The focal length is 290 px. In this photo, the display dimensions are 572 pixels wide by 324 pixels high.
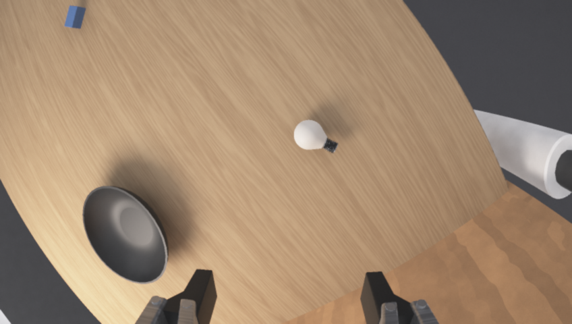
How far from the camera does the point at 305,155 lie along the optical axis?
0.328m

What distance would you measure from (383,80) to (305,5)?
0.118 m

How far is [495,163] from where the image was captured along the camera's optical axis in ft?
0.969

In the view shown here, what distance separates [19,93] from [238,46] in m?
0.454

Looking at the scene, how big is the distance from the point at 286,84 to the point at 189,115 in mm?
123

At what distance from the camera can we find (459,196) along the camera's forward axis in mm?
313

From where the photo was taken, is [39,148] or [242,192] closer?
[242,192]

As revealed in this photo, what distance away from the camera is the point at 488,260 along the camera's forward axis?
9.59 inches

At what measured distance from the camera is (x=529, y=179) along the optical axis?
31.6cm

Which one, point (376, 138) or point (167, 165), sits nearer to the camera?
point (376, 138)

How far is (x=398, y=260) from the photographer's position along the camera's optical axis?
0.346 m

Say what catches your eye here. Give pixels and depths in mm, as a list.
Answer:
- block (75, 17): 305 mm
- bowl (125, 234): 398 mm
- bulb (313, 137): 291 mm

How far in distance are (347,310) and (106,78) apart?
0.452m

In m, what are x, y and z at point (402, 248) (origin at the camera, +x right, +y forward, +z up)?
(0.149, 0.341, -0.110)

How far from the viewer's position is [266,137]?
12.98 inches

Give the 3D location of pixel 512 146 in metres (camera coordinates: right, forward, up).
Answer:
(0.344, 0.348, 0.023)

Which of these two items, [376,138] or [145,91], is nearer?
[376,138]

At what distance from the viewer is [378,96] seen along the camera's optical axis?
0.983 ft
